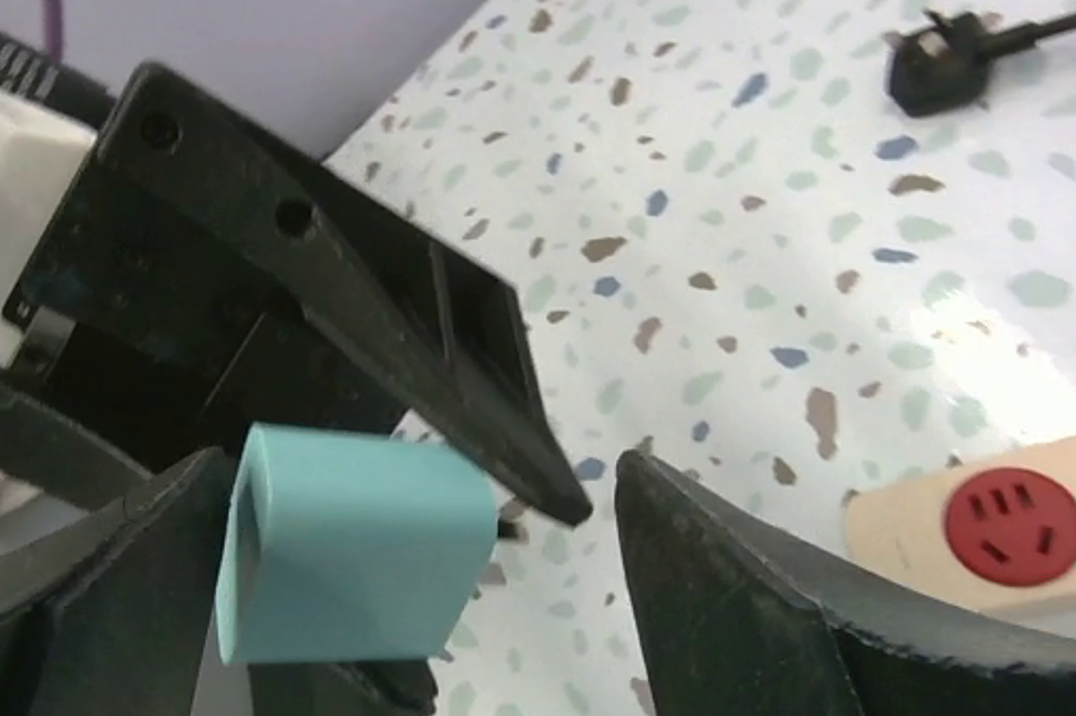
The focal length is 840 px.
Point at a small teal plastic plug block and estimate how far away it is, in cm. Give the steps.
Position in the image: (361, 537)
Opposite edges: (228, 541), (483, 568)
Span in the image = sqrt((483 - 228)^2 + (568 - 541)^2) = 256 px
Physical span ≈ 4.5 cm
Depth = focal length * physical span / span in the image = 840 * 4.5 / 256 = 14.8 cm
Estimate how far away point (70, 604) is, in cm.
8.6
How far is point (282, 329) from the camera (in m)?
0.21
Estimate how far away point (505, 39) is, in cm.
59.0
